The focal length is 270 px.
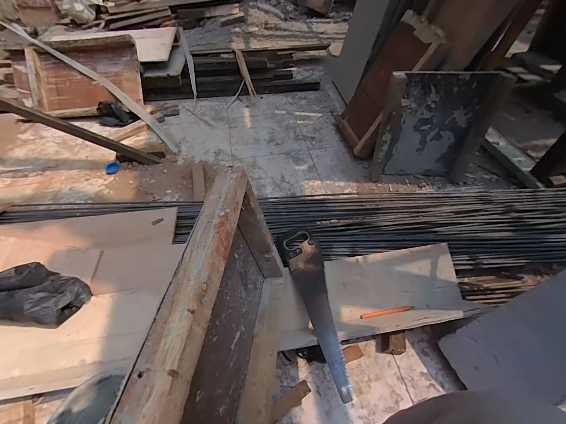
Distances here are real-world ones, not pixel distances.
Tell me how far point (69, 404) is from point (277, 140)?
127.8cm

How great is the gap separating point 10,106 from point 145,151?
0.488 meters

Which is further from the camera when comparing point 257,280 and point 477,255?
point 477,255

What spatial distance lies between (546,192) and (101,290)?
1.699m

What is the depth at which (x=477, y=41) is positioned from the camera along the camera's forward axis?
3.216ft

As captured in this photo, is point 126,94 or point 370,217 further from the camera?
point 126,94

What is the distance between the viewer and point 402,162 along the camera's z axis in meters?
1.235

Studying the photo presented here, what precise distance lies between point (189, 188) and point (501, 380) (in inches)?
48.24

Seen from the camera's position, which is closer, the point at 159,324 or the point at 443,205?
the point at 159,324

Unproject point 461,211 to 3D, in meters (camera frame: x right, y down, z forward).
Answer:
(0.690, -0.002, 1.056)

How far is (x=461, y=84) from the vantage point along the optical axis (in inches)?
40.93

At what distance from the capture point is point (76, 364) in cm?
74.2

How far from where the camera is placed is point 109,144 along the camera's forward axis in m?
1.266

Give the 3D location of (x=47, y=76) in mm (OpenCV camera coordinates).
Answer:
(-1345, -774, 1557)

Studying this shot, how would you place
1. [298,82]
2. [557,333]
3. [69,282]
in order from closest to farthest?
1. [557,333]
2. [69,282]
3. [298,82]

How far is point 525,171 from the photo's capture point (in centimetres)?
131.2

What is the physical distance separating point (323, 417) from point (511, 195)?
3.641 feet

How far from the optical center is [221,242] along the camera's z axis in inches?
16.33

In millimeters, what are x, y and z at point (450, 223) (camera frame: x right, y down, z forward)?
(613, 41, 1001)

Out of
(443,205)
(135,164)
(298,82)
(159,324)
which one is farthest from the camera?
(298,82)

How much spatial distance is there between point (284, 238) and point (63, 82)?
5.434 ft

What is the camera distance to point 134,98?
1595mm

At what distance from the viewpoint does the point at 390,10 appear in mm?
1313
